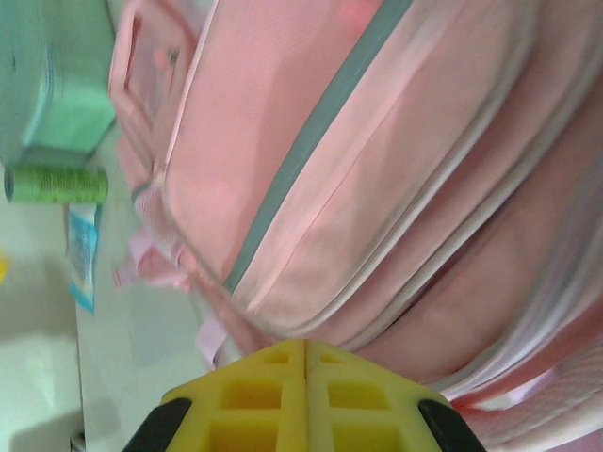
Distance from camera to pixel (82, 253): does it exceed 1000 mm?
no
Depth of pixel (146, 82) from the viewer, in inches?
12.5 in
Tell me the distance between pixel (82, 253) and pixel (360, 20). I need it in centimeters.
55.4 cm
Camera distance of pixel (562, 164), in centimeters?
13.1 cm
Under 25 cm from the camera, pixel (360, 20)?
yes
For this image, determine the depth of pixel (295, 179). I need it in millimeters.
167 mm
